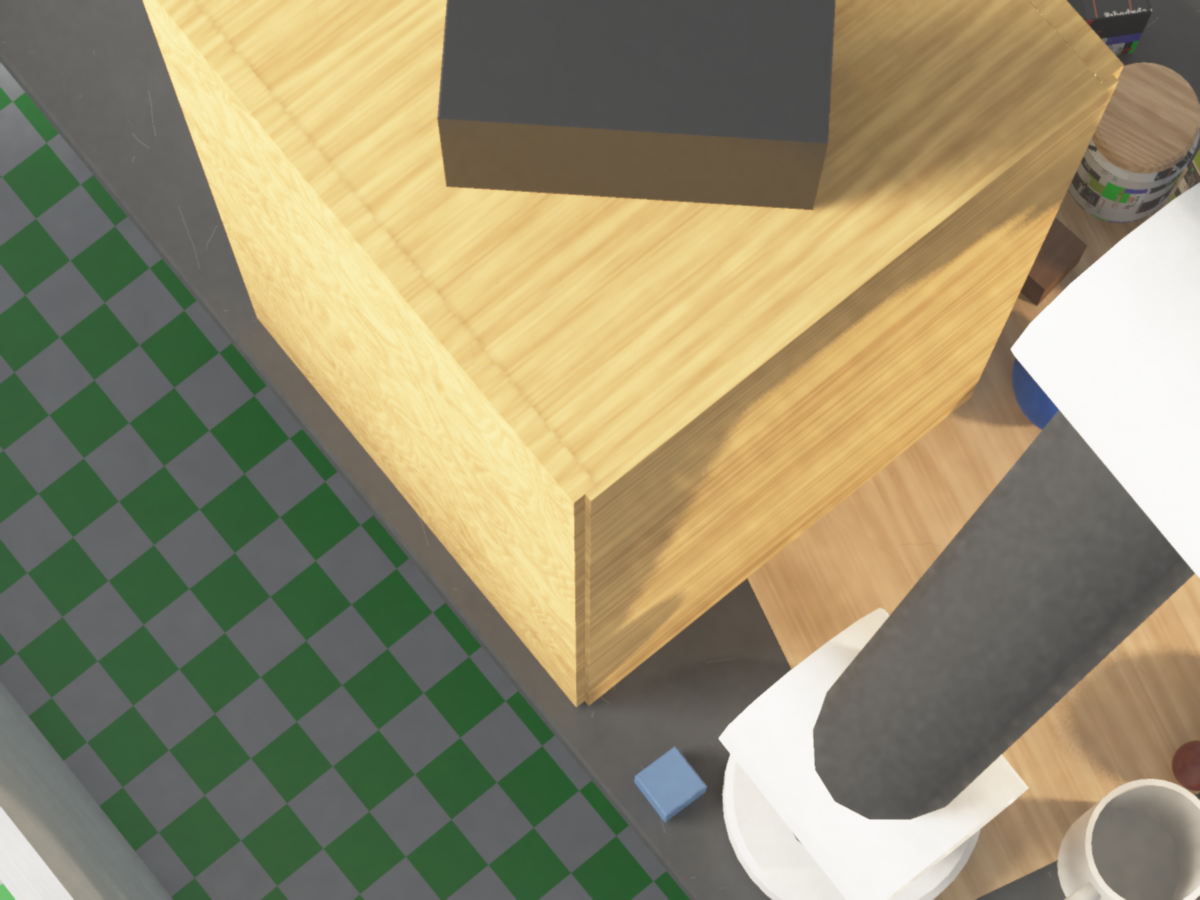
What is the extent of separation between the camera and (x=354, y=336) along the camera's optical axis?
1.569 m

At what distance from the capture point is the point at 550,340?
1341 millimetres

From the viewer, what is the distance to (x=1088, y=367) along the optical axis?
117.2 cm

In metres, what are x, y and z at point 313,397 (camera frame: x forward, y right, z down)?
(1.889, -0.158, -0.029)

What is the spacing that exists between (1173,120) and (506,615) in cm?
44.2

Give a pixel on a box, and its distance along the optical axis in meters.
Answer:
(639,98), 1.272 meters

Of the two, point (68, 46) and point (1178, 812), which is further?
point (68, 46)

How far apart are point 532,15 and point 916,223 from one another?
0.598 feet

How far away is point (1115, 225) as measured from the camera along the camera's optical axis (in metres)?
1.912

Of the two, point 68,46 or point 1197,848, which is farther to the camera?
point 68,46

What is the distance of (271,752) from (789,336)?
4.337 feet

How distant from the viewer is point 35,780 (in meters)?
2.006

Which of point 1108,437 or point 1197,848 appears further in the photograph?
point 1197,848

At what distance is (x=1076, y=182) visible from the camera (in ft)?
6.189

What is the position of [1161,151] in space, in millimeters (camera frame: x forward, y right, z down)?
(1815, 297, -158)

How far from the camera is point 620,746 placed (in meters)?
1.847

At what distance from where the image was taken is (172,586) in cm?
262.2

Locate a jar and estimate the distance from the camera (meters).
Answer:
(1138,145), 1.816 meters

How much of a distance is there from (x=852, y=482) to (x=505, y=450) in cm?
48.1
